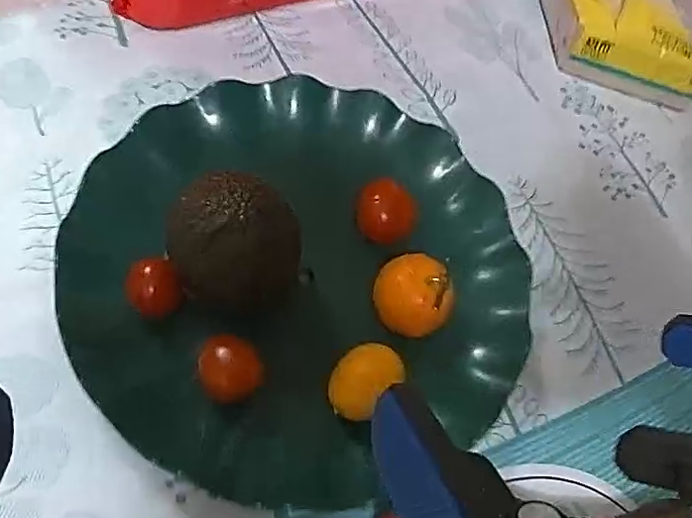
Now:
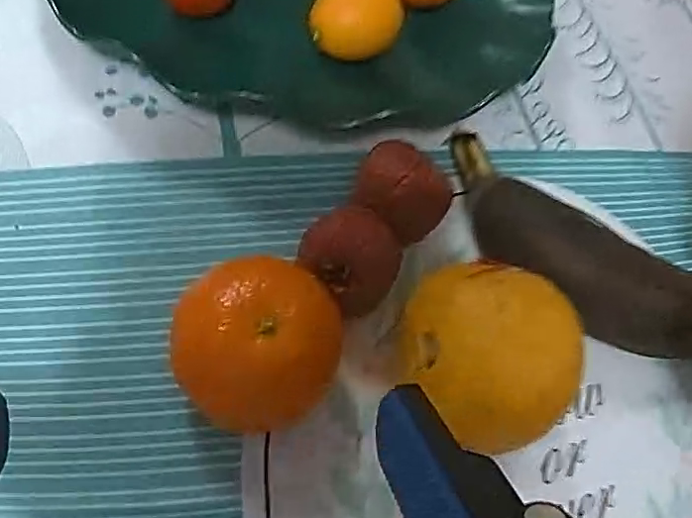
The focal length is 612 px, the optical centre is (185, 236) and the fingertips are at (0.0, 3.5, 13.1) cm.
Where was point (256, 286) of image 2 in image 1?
out of view
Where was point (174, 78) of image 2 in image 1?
[223, 475]
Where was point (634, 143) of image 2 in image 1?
[600, 387]
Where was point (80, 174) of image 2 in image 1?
out of view
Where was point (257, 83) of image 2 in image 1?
[291, 461]
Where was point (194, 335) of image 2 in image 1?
out of view
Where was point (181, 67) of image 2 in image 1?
[227, 459]
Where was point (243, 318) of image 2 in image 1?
out of view
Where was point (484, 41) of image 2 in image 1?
[473, 355]
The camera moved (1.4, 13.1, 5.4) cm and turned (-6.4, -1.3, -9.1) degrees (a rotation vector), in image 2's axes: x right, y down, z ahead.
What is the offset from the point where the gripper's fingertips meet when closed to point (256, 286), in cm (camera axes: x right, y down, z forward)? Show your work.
Match in image 1: out of view, so can't triangulate
Estimated depth ~ 14.9 cm
Right of the camera = (x - centre x) * depth / focal length = (256 - 185) * 14.9 / 612 = 1.7 cm
Down from the camera = (y - centre y) * depth / focal length = (286 - 236) * 14.9 / 612 = 1.2 cm
Offset = (right, down, depth) - fingertips = (1.7, 1.2, 14.9) - (0.0, 3.5, 13.1) = (1.7, -2.3, 1.8) cm
Would closing now pinch that exact spot? no
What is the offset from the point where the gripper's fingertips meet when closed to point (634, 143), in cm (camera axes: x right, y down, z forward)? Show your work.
Match in image 1: (600, 387)
Lens distortion: too large to triangulate
Estimated depth ~ 22.2 cm
Right of the camera ~ 20.6 cm
Down from the camera ~ -4.3 cm
Offset = (right, down, depth) - fingertips = (20.6, -4.3, 22.2) - (0.0, 3.5, 13.1) = (20.6, -7.8, 9.1) cm
Would closing now pinch that exact spot? no
